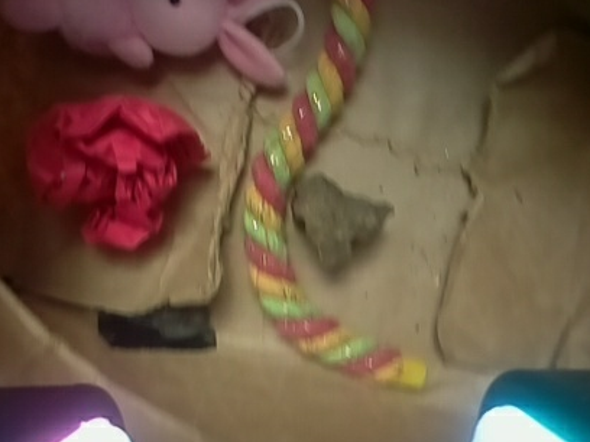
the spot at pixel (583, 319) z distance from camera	8.8in
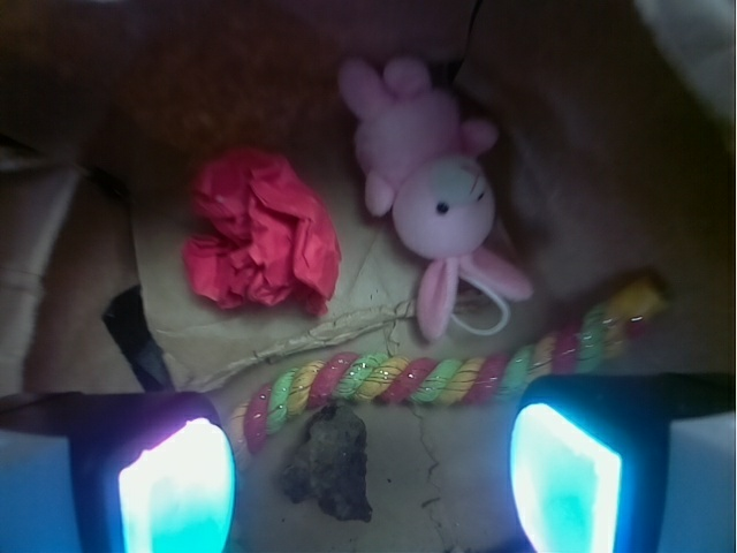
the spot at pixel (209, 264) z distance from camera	5.9in
